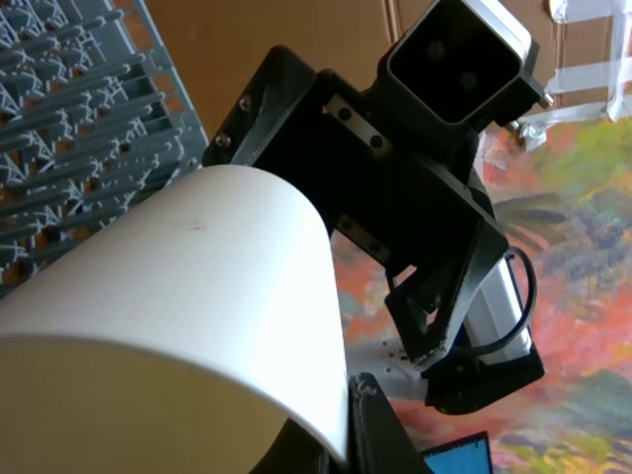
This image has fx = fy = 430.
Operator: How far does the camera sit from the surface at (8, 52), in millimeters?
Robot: Approximately 436 mm.
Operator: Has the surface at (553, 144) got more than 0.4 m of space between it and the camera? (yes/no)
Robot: Yes.
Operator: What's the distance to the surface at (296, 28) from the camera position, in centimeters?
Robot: Somewhere near 77.7 cm.
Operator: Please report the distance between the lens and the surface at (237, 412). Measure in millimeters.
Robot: Roughly 113 mm from the viewpoint.
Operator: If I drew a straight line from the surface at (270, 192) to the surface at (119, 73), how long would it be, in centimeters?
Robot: Best guess: 51.6 cm.
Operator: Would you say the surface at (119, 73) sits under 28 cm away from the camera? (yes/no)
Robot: No.
